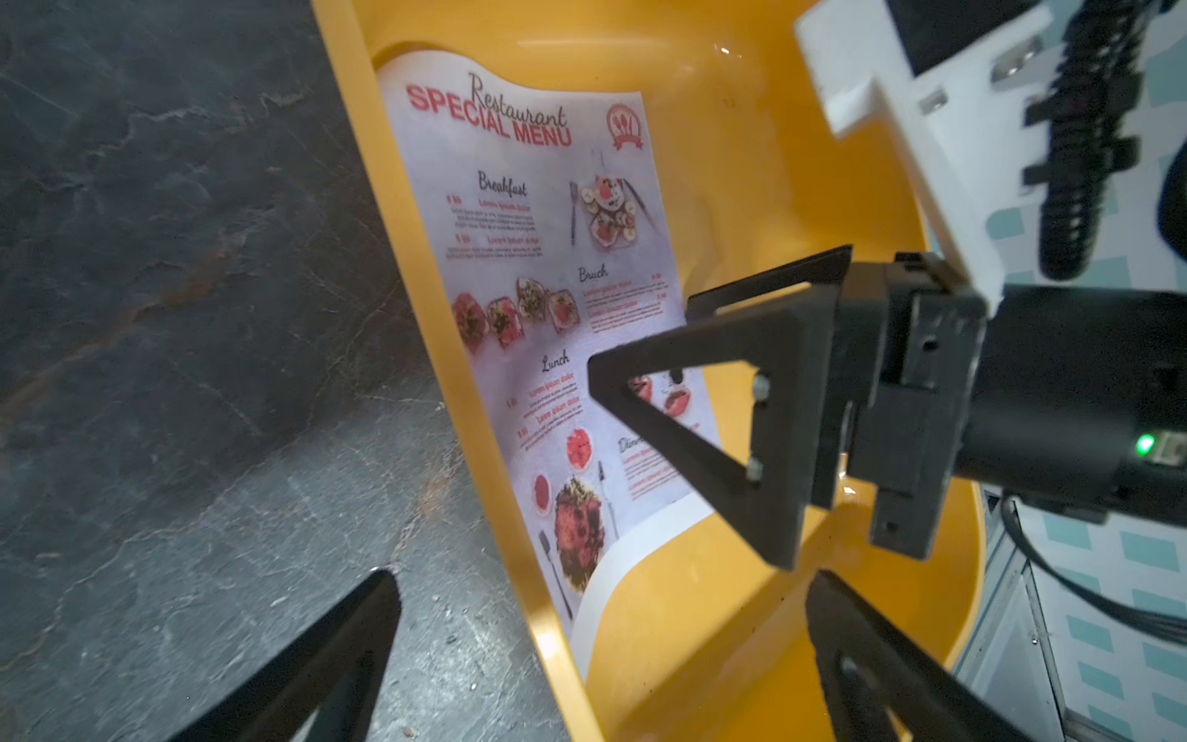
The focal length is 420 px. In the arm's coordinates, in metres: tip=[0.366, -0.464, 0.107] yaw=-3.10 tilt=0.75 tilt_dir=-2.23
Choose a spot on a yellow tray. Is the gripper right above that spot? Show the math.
Yellow tray: pixel (702, 666)
Going straight down, the gripper lands at: (488, 507)
Error right in the picture ≈ 0.113 m
Error up in the picture ≈ -0.090 m
Picture right, in the arm's axes = (cos(yaw), sin(yaw)) = (cos(-3.10), sin(-3.10)) = (-0.999, -0.042)
Picture up, in the arm's axes = (-sin(yaw), cos(yaw)) = (0.042, -0.999)
Move = error right * picture right + error up * picture up = 0.113 * (-0.999, -0.042) + (-0.090) * (0.042, -0.999) = (-0.117, 0.085) m
Goal = tip + move = (0.366, -0.464) + (-0.117, 0.085) = (0.249, -0.379) m
Length of the move = sqrt((-0.117)^2 + 0.085^2) = 0.145 m
Lined up (within 0.02 m)? 0.145 >= 0.02, so no
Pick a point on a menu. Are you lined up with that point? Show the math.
Menu: pixel (533, 179)
Going straight down, the gripper lands at: (488, 507)
Error right in the picture ≈ 0.015 m
Error up in the picture ≈ 0.131 m
Picture right, in the arm's axes = (cos(yaw), sin(yaw)) = (cos(-3.10), sin(-3.10)) = (-0.999, -0.042)
Picture up, in the arm's axes = (-sin(yaw), cos(yaw)) = (0.042, -0.999)
Move = error right * picture right + error up * picture up = 0.015 * (-0.999, -0.042) + 0.131 * (0.042, -0.999) = (-0.009, -0.131) m
Goal = tip + move = (0.366, -0.464) + (-0.009, -0.131) = (0.357, -0.595) m
Length of the move = sqrt((-0.009)^2 + (-0.131)^2) = 0.131 m
Lined up (within 0.02 m)? 0.131 >= 0.02, so no
